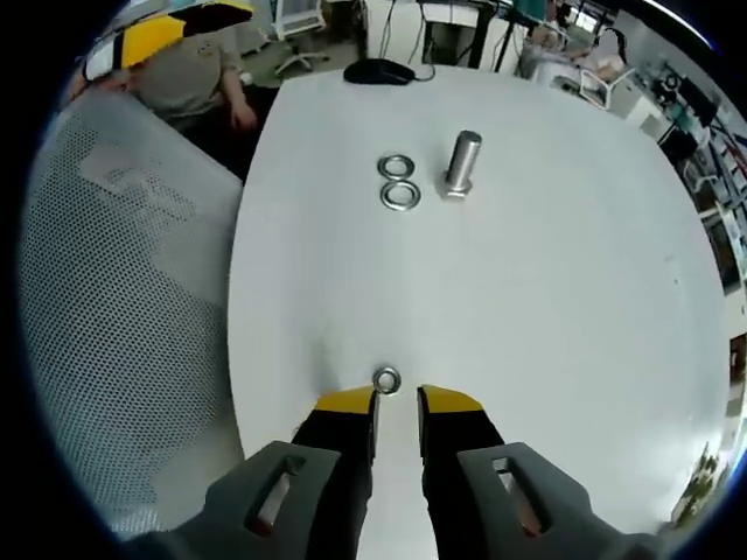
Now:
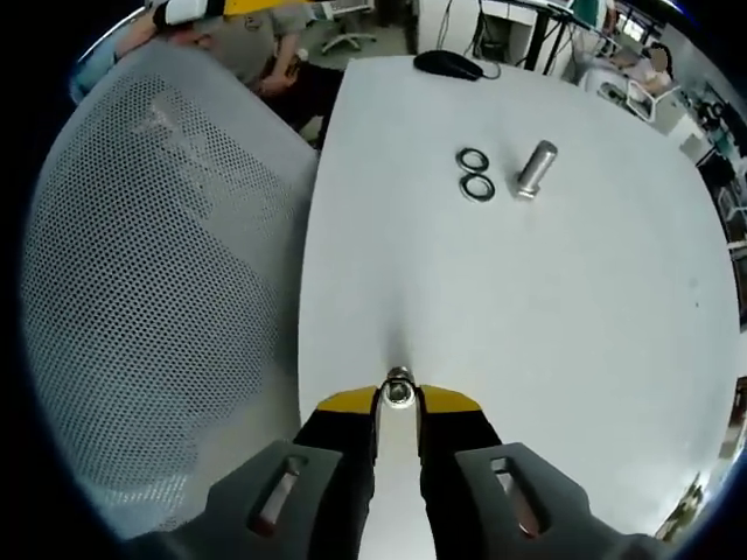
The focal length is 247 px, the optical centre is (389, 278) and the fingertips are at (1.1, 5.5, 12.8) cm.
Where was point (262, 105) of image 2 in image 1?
[179, 137]
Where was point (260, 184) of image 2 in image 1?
[183, 218]
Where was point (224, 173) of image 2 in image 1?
[147, 210]
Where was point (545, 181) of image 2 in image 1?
[480, 176]
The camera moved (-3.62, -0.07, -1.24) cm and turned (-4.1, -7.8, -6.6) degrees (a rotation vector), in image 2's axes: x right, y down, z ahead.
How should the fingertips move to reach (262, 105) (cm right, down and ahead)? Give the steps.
Same point in image 1: (179, 137)
Lens distortion: too large to triangulate
Depth ≈ 16.5 cm
Right of the camera ≈ -12.0 cm
Down from the camera ≈ -16.2 cm
Offset = (right, down, depth) - fingertips = (-12.0, -16.2, 16.5) - (1.1, 5.5, 12.8) = (-13.1, -21.7, 3.7) cm
Between the fingers? no
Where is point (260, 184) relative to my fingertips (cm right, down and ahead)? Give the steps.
Same point in image 1: (183, 218)
Lens distortion: too large to triangulate
Depth ≈ 18.5 cm
Right of the camera ≈ -11.4 cm
Down from the camera ≈ -8.2 cm
Offset = (right, down, depth) - fingertips = (-11.4, -8.2, 18.5) - (1.1, 5.5, 12.8) = (-12.5, -13.7, 5.7) cm
Between the fingers? no
